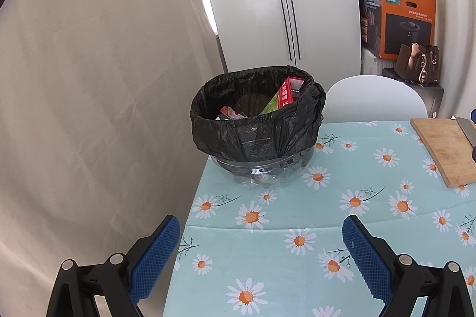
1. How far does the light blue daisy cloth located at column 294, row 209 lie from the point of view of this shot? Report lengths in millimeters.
372
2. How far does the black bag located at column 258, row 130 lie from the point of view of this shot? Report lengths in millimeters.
287
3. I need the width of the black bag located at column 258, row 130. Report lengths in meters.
0.22
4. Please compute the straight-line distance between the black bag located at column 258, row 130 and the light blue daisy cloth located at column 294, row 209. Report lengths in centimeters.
17
